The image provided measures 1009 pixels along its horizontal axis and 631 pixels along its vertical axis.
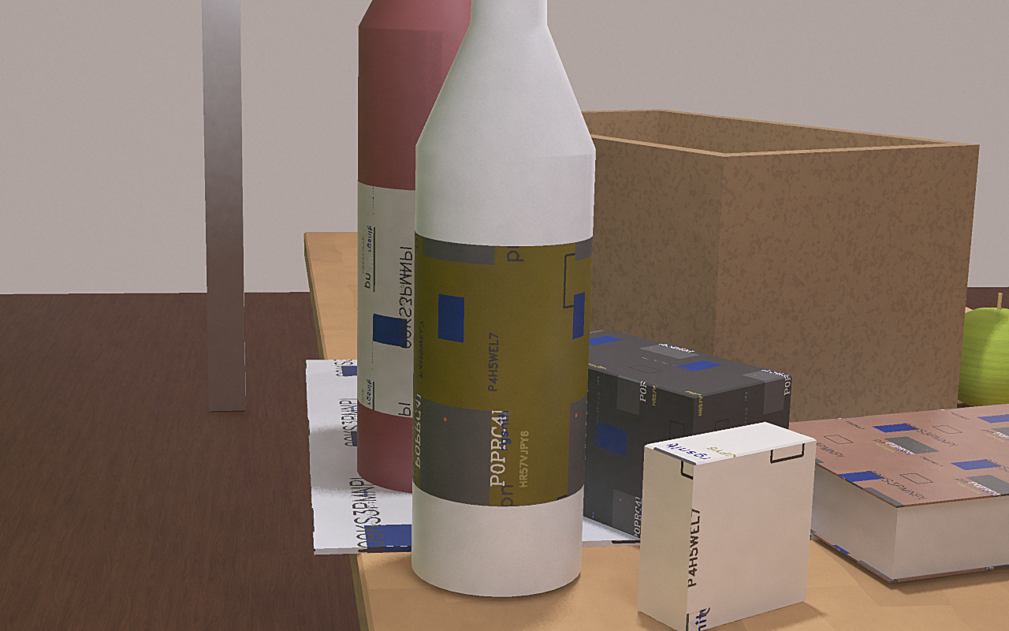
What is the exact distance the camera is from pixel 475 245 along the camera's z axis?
0.603m

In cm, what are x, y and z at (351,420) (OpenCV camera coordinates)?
(-9.1, 6.3, 89.1)

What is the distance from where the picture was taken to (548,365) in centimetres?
61.7

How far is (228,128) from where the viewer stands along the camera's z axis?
3.635 metres

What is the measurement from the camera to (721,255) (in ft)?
2.597

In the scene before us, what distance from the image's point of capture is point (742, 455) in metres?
0.603

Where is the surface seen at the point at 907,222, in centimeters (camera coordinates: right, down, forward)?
(23.4, -5.4, 86.5)

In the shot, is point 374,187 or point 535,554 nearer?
point 535,554

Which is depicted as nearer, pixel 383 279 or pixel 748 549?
pixel 748 549

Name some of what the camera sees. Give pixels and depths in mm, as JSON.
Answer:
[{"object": "box", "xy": [725, 525], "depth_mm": 604}]

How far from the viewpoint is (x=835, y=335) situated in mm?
850

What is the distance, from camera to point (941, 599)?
0.648 metres

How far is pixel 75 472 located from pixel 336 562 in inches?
31.79

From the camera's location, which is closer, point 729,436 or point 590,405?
point 729,436

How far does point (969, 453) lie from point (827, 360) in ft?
0.440

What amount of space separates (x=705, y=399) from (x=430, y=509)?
0.135 meters

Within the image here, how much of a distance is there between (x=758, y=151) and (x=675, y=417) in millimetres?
398

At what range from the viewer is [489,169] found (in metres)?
0.595
